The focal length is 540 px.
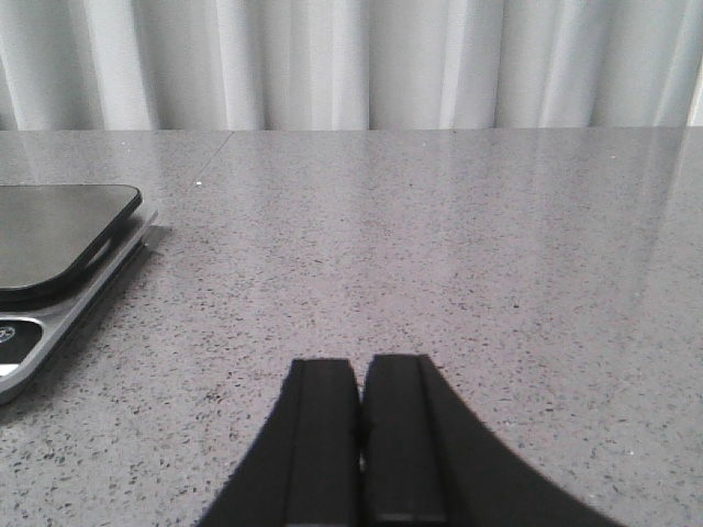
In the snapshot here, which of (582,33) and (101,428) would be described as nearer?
(101,428)

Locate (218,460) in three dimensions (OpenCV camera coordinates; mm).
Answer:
(-50, 80, 208)

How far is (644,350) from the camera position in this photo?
10.62 inches

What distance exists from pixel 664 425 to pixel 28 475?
0.250 metres

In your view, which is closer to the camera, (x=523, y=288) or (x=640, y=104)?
(x=523, y=288)

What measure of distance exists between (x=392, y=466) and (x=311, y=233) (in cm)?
32.3

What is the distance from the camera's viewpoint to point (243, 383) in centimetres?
24.8

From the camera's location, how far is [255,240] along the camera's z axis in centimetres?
38.5

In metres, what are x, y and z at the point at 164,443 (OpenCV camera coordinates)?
(-0.073, 0.076, 0.216)

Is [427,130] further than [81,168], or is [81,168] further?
[427,130]

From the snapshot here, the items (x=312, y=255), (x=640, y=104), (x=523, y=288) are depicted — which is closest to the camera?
(x=523, y=288)

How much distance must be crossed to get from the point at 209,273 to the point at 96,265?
6.6cm

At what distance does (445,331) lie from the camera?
0.935ft

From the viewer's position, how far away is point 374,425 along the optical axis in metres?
0.087

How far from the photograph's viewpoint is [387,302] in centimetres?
31.0

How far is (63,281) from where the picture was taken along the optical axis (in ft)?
0.889

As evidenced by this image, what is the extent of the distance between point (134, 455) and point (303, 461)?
163mm

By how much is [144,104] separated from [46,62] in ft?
0.411

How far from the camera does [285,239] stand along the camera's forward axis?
15.23 inches

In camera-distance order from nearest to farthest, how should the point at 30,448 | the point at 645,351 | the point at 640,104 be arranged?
the point at 30,448 < the point at 645,351 < the point at 640,104

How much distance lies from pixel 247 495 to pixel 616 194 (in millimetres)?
472

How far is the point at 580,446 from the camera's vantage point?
21.4 cm

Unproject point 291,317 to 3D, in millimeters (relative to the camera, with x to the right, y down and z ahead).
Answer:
(-31, 37, 296)
